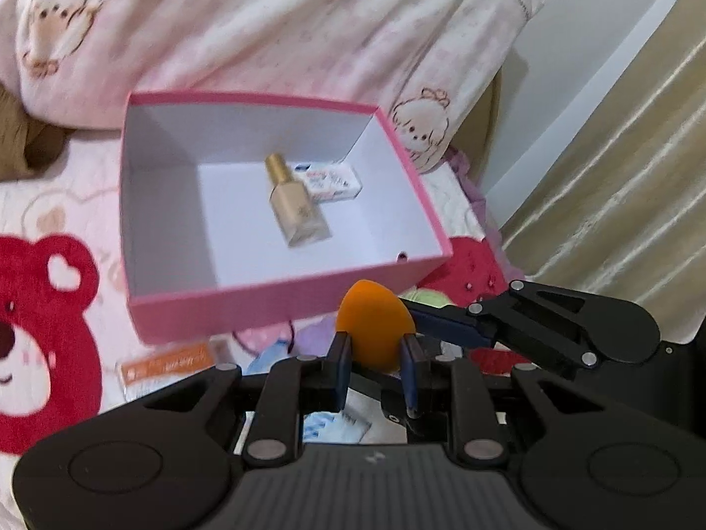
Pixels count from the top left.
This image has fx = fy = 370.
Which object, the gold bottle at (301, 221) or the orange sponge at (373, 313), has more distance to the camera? The gold bottle
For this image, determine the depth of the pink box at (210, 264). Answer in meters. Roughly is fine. 0.34 m
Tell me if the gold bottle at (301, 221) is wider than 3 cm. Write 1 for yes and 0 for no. 1
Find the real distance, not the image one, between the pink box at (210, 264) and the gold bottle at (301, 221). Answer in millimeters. 102 mm
